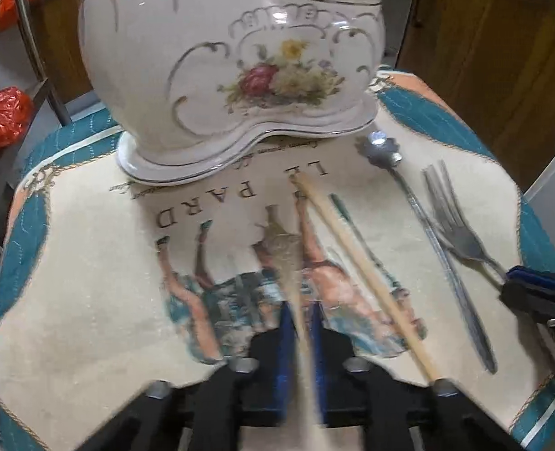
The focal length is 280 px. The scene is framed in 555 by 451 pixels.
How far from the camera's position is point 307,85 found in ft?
0.45

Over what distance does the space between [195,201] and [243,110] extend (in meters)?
0.06

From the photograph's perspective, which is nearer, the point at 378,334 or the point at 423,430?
the point at 423,430

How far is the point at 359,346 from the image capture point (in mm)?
116

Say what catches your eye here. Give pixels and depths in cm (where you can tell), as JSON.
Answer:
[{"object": "wooden chopstick", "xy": [301, 330]}, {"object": "white floral ceramic utensil holder", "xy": [228, 64], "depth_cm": 10.8}]

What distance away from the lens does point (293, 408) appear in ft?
0.33

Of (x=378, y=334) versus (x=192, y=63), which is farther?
(x=378, y=334)

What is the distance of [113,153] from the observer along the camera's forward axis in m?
0.19

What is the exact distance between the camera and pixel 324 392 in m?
0.07

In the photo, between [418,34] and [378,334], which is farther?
[418,34]

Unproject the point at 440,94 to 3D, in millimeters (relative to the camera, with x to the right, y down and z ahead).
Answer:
(335, -283, 471)

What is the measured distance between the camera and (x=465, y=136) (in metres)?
0.21

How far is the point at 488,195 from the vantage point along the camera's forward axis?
0.17 m

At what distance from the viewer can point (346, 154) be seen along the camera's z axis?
18.8 cm

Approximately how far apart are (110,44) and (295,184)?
0.13 m

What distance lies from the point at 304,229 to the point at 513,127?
46.6cm

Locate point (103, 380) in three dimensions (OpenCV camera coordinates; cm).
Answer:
(-8.8, 7.4, 10.3)

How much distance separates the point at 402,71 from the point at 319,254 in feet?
0.87
